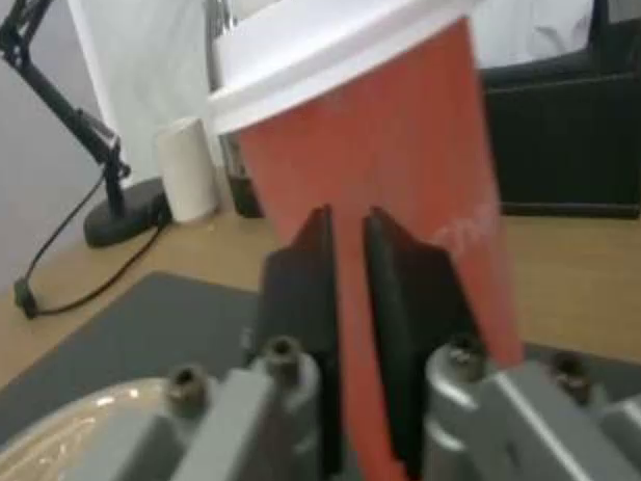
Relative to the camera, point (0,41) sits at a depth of 0.730 meters.
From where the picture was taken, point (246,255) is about 0.554 meters away.
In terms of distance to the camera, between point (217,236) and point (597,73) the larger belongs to point (217,236).
